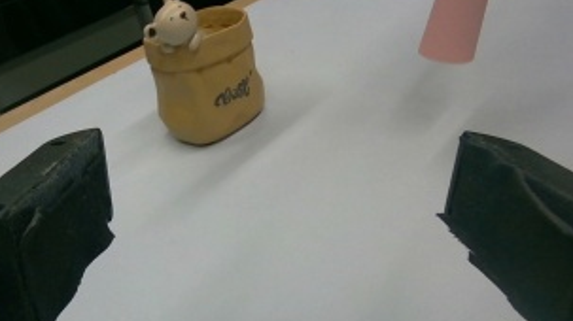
**Does the width of the small tan pouch-shaped pot located at (208, 78) exceed 5.6 cm? Return JSON.**
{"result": true}

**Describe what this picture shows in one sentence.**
A tan pouch-shaped pot with a small animal figure on its rim and a pink object stand on a white surface, seen between two dark gripper fingers.

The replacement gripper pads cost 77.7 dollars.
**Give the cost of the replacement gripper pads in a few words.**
77.7 dollars

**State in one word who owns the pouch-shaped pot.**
Unknown

**How far back from the lens is the small tan pouch-shaped pot located at (208, 78) in cm? Return JSON.**
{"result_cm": 28.0}

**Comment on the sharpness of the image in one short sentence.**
The image is somewhat soft and lacks fine detail.

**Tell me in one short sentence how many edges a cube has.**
A cube has twelve edges.

